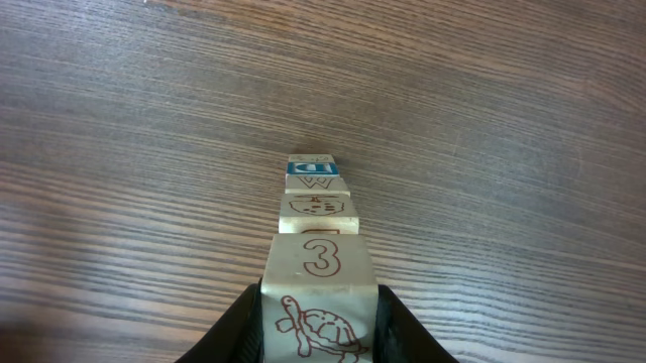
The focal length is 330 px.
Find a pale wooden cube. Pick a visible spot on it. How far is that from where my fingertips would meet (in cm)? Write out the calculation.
Where the fingertips would meet: at (319, 300), depth ~ 9.5 cm
Pale wooden cube: at (319, 288), depth ~ 8.5 cm
Forward = object depth - fingertip depth = 8.5 - 9.5 = -1.0 cm
Right of the fingertips ~ 0.0 cm
Down from the fingertips ~ -0.7 cm
Straight-line distance = sqrt(forward**2 + right**2 + down**2) = sqrt((-1.0)**2 + 0.0**2 + (-0.7)**2) = 1.2 cm
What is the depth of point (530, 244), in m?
0.269
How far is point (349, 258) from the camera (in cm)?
9.8
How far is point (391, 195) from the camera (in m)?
0.249
